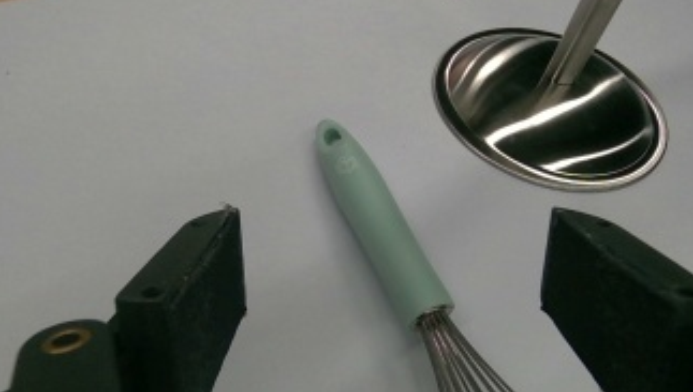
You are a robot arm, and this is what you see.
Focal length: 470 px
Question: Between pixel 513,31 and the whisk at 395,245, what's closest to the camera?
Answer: The whisk at 395,245

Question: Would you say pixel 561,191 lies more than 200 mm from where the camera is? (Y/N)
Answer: Y

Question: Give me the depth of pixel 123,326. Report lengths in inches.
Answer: 2.6 in

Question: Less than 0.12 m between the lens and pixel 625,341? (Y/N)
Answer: Y

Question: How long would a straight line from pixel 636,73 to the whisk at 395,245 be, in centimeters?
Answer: 24.0 cm

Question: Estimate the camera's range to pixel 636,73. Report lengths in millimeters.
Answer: 321 mm

